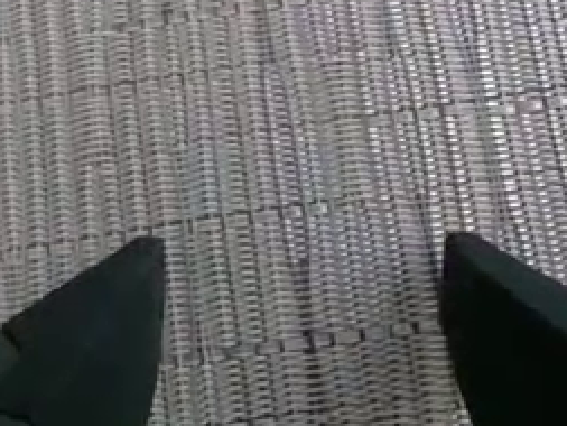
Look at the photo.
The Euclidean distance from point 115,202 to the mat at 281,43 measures 4.0 centimeters.
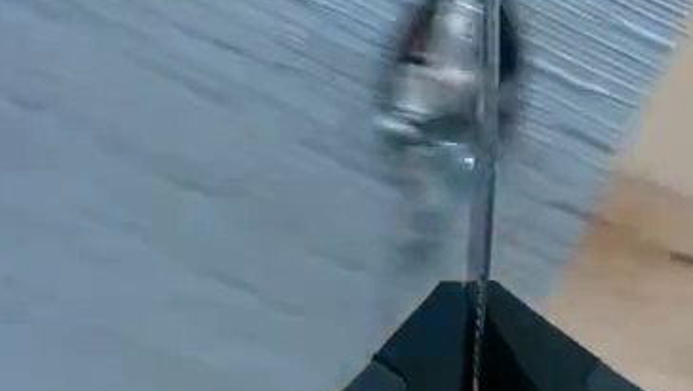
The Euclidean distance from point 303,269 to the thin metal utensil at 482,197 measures 6.1 centimeters.
